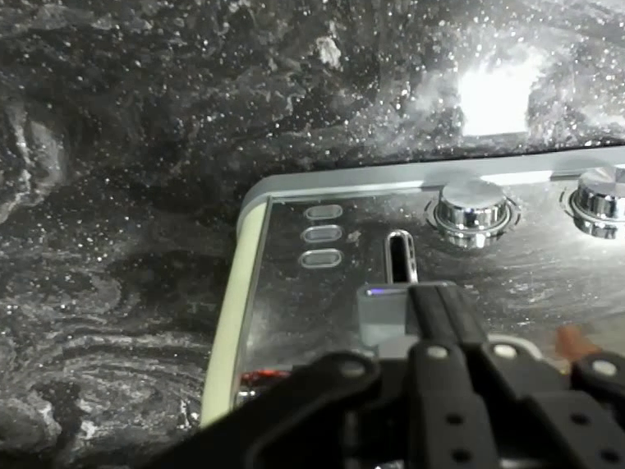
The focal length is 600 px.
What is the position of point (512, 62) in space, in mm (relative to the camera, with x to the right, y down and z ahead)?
(89, -77, 271)

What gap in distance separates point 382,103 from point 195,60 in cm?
8.7

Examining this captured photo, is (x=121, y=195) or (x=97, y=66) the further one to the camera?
(x=121, y=195)

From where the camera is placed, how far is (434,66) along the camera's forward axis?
273 mm

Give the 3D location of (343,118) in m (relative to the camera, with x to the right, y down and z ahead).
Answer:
(0.015, -0.054, 0.286)

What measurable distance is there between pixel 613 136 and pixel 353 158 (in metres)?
0.126

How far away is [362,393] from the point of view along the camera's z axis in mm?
114

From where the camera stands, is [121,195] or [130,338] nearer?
[121,195]

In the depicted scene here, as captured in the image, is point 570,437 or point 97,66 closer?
point 570,437

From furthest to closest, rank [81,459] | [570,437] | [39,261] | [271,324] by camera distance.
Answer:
1. [81,459]
2. [39,261]
3. [271,324]
4. [570,437]

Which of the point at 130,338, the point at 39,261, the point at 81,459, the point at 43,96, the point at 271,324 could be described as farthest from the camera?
the point at 81,459

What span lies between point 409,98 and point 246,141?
8.0 centimetres

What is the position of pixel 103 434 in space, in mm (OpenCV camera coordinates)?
(-146, 141, 420)

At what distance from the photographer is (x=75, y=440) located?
0.425m

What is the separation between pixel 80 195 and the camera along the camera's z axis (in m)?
0.316

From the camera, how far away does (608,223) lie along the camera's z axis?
0.245 metres

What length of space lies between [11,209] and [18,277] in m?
0.046

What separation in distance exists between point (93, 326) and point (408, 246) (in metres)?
0.217

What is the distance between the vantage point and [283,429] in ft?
0.326

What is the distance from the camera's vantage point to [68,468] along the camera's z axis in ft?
1.455

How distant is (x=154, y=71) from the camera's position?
27.9 cm

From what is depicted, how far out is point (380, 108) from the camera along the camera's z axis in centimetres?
28.3

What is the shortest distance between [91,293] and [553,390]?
0.971 ft
